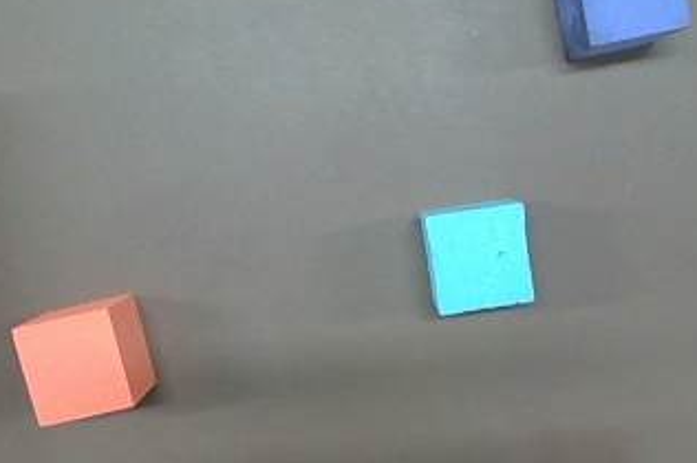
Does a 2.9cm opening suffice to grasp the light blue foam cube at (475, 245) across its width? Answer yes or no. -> no
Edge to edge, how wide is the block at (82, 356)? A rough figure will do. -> around 8cm
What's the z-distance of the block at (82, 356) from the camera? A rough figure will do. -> around 51cm
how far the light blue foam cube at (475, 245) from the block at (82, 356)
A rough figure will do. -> around 24cm
